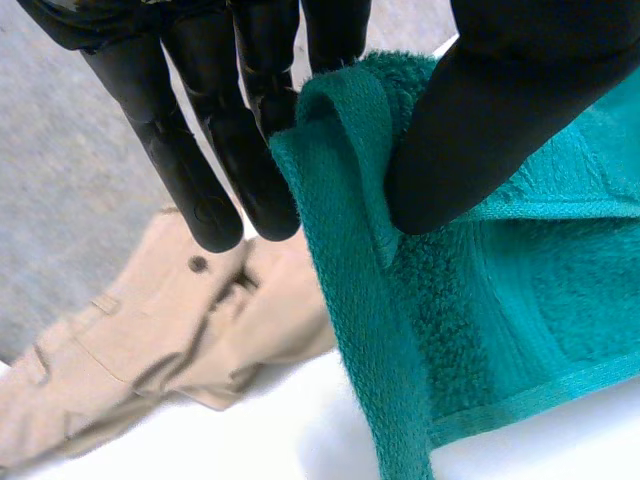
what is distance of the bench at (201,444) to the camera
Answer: Looks like 30.7 cm.
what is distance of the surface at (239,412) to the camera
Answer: Looks like 30.9 cm.
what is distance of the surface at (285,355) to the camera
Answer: Looks like 30.1 cm.
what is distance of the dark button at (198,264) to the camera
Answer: Looks like 36.7 cm.
